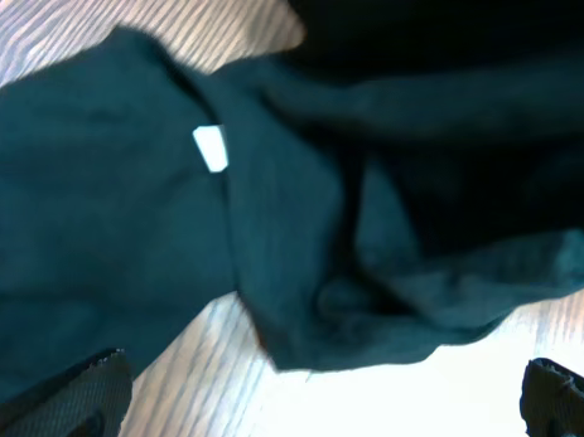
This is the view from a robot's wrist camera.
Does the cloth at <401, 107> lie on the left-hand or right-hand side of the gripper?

right

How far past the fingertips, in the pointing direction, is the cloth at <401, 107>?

approx. 87 mm

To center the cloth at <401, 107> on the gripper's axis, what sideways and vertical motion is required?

right: 28 mm / up: 45 mm

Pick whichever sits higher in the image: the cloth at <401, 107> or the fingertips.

the cloth at <401, 107>

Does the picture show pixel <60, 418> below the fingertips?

yes

